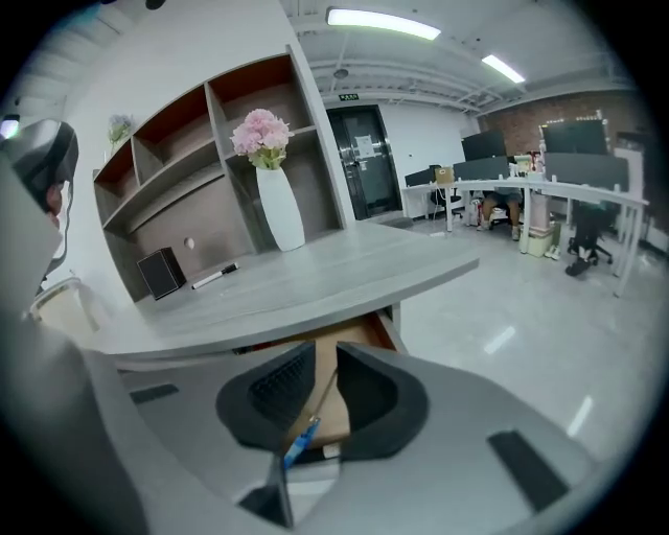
From where this photo was taken, how far away is the spot at [400, 157]? Use metres.
2.84
i need the depth for the spot at [430, 185]
Use metres.
2.26
Between the spot at [350, 119] and the spot at [272, 150], which is further from where the shot was taken?
spot at [350, 119]
Taking the spot at [439, 175] as the closer one, how much farther is the spot at [378, 161]? Use metres.
0.98
